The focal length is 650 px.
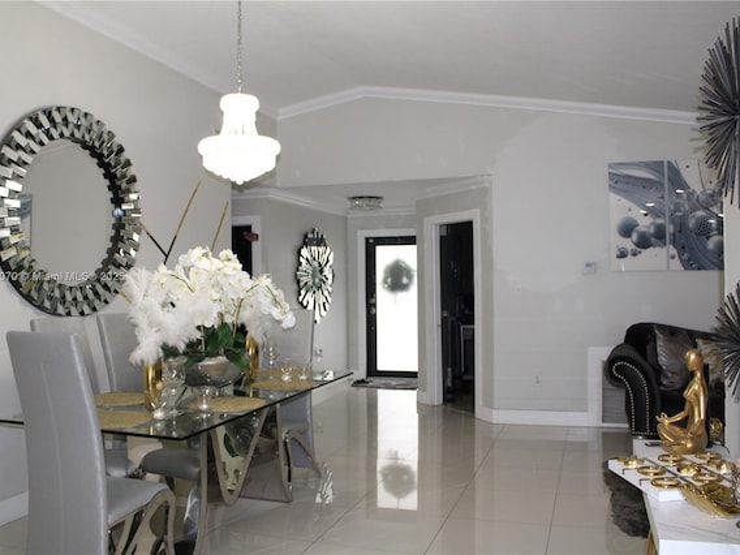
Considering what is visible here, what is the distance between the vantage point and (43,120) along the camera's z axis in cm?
375

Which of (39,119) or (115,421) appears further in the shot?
(39,119)

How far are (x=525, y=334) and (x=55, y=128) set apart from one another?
13.7 ft

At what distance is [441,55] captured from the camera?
16.1 ft

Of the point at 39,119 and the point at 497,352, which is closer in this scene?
the point at 39,119

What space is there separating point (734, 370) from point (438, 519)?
1837 millimetres

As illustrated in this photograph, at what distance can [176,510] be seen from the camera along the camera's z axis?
3111mm

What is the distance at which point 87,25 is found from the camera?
4132mm

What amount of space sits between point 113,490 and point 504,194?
4445 millimetres

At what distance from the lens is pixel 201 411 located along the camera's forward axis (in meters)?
2.81

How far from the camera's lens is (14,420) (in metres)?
2.68

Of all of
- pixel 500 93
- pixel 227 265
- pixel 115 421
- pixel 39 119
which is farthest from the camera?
pixel 500 93

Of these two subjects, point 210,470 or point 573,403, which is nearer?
point 210,470

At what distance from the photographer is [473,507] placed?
12.1 ft

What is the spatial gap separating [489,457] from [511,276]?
6.18 feet

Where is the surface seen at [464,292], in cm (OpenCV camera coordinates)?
(111, 18, 760)

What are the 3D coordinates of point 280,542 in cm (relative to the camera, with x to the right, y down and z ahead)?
(-44, 131, 320)

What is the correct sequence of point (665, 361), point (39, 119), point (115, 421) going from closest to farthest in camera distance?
point (115, 421)
point (39, 119)
point (665, 361)

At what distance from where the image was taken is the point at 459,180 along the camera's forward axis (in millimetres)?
6317

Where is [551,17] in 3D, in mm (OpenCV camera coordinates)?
(1091, -1561, 3866)

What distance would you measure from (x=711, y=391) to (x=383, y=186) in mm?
3571

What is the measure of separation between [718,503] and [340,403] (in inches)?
205

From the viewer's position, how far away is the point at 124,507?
2437 millimetres
